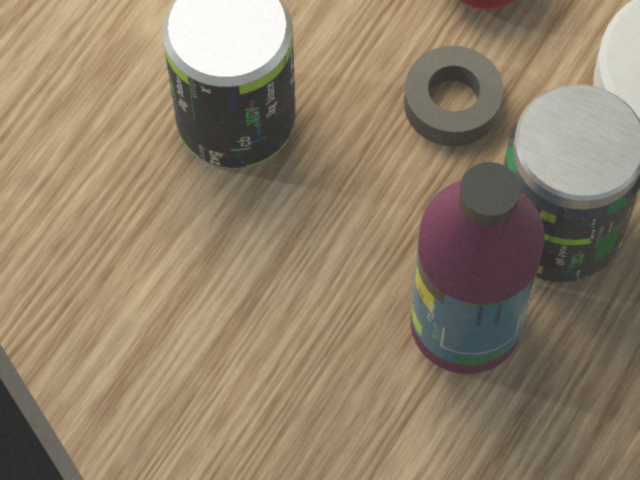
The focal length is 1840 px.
<question>How far do you reckon the can at pixel (231, 78) is from the bottle at pixel (475, 270)? Reply in plain English.</question>
<answer>Somewhere around 18.4 centimetres.</answer>
<question>Say how far the jar at pixel (578, 175) is from the spot at (577, 198). Reply in plain English.</question>
<answer>The distance is about 1.3 centimetres.</answer>
<question>In the actual world, the spot at (314, 466) is how far from the spot at (526, 133)? Reply in plain English.</question>
<answer>It's about 22.3 centimetres.</answer>
